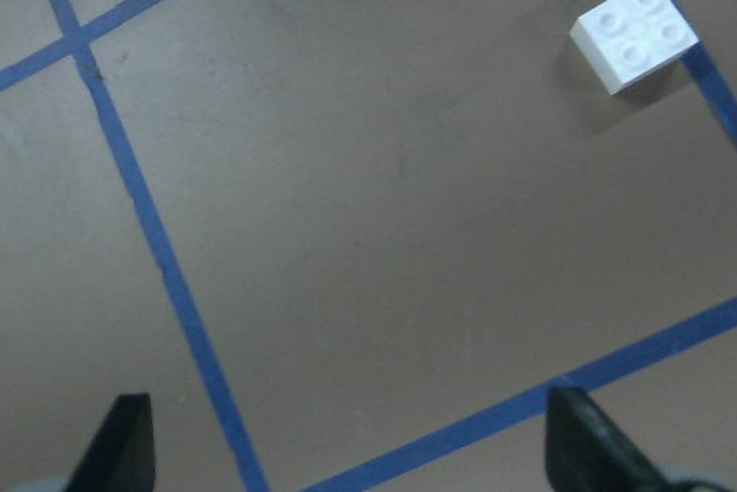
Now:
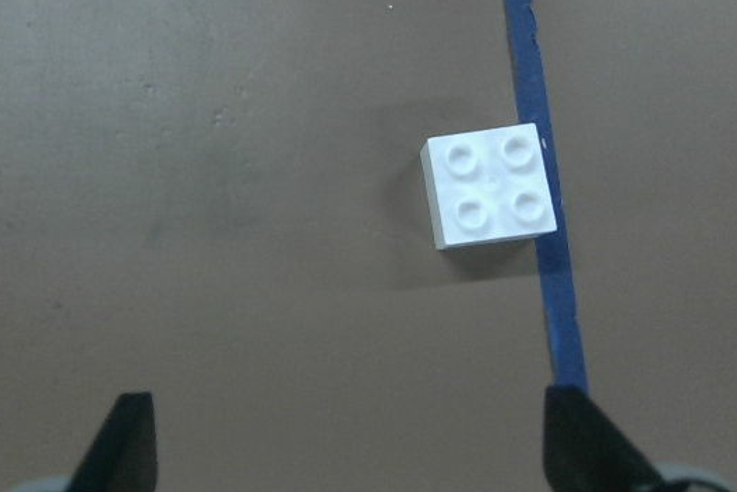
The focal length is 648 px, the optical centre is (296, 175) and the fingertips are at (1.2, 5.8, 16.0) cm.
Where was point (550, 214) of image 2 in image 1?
[689, 31]
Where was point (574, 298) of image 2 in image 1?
[727, 87]
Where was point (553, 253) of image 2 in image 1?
[698, 62]
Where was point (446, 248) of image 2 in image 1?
[620, 89]
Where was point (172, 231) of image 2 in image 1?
[413, 161]
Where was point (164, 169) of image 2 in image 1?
[388, 122]
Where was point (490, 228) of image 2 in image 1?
[650, 59]
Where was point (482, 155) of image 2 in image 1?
[623, 12]
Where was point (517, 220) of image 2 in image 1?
[667, 45]
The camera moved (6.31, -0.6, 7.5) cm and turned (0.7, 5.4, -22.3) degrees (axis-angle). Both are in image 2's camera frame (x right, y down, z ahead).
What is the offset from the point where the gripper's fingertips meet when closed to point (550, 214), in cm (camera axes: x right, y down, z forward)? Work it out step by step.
Same point in image 1: (689, 31)
Lens distortion: small
Without the rotation = (689, 31) rotated by (-0.7, -5.4, 22.3) degrees = (632, 186)
Parallax in x = 632 - 550 = 82 px
Pixels from centre = 632 - 296 = 336 px
Depth = (focal length × move right - pixels from centre × move ahead) / parallax = (648 × 6.31 - 336 × 7.5) / 82 = (4088.88 - 2520) / 82 = 1568.88 / 82 = 19.1 cm
Right of the camera = (x - centre x) × depth / focal length = (550 - 296) × 19.1 / 648 = 7.5 cm
Down from the camera = (y - centre y) × depth / focal length = (214 - 175) × 19.1 / 648 = 1.1 cm
From the fingertips = (right, down, depth) - fingertips = (7.5, 1.1, 19.1) - (1.2, 5.8, 16.0) = (6.3, -4.7, 3.1) cm
Would closing now pinch that exact spot? no
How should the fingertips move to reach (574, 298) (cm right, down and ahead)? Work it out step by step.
Same point in image 1: (727, 87)
Lens distortion: small
Without the rotation = (727, 87) rotated by (-0.7, -5.4, 22.3) degrees = (645, 249)
Parallax in x = 645 - 574 = 71 px
Pixels from centre = 645 - 296 = 349 px
Depth = (focal length × move right - pixels from centre × move ahead) / parallax = (648 × 6.31 - 349 × 7.5) / 71 = (4088.88 - 2617.5) / 71 = 1471.38 / 71 = 20.7 cm
Right of the camera = (x - centre x) × depth / focal length = (574 - 296) × 20.7 / 648 = 8.9 cm
Down from the camera = (y - centre y) × depth / focal length = (298 - 175) × 20.7 / 648 = 3.9 cm
From the fingertips = (right, down, depth) - fingertips = (8.9, 3.9, 20.7) - (1.2, 5.8, 16.0) = (7.7, -1.9, 4.7) cm
Would closing now pinch that exact spot? no
